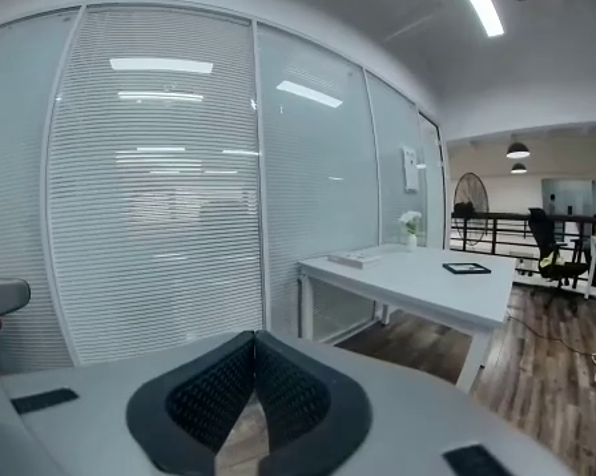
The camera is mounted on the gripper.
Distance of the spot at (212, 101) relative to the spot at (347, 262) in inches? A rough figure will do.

44in

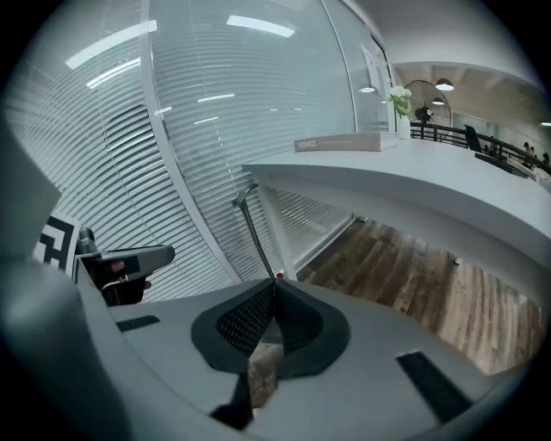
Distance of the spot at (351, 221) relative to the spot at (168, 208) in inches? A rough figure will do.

50in

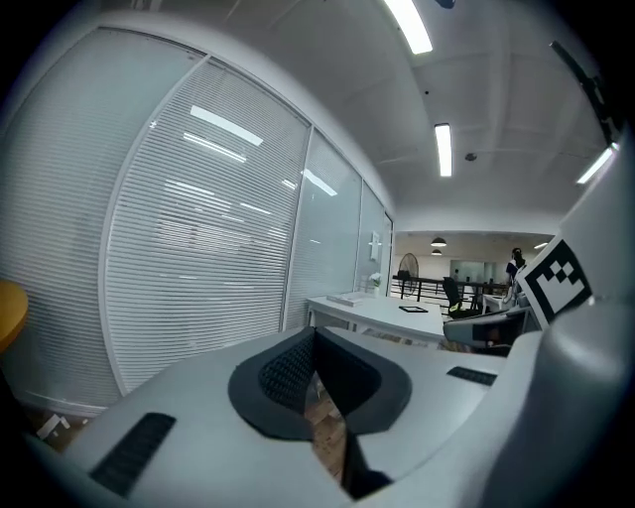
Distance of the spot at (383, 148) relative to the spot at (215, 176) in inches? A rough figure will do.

125in

